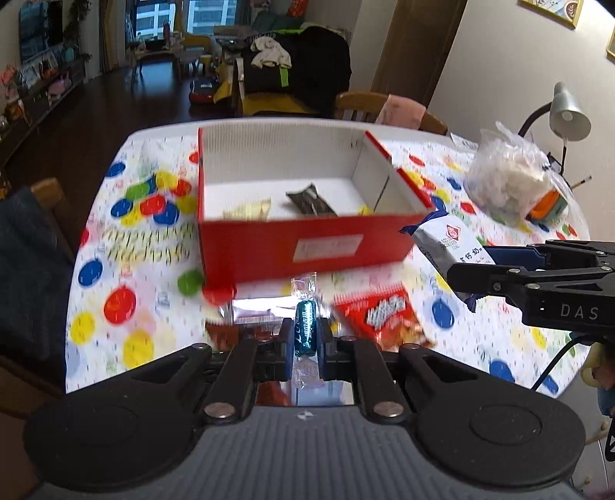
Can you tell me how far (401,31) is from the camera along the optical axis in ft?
5.659

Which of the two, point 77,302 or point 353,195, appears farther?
point 353,195

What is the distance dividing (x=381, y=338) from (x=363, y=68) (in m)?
2.373

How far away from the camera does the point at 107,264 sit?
0.319m

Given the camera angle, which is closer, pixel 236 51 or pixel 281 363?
pixel 281 363

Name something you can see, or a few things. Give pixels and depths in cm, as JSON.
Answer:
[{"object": "teal candy", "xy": [304, 333], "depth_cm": 13.4}]

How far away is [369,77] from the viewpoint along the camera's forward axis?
2057mm

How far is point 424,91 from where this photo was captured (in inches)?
92.70

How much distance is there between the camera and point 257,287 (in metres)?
0.341

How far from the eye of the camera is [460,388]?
61 millimetres

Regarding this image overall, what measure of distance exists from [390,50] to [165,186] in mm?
2337

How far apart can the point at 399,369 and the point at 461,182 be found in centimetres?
68.9

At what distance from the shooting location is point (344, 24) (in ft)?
5.758

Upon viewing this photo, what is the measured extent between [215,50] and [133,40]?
1.724 m

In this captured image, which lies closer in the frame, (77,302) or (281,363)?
(281,363)

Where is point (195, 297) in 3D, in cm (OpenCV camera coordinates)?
(-12.7, 4.8, 31.7)

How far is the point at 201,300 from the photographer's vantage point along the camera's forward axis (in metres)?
0.316

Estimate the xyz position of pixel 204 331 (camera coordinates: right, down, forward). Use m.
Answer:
(-0.110, 0.082, 0.294)
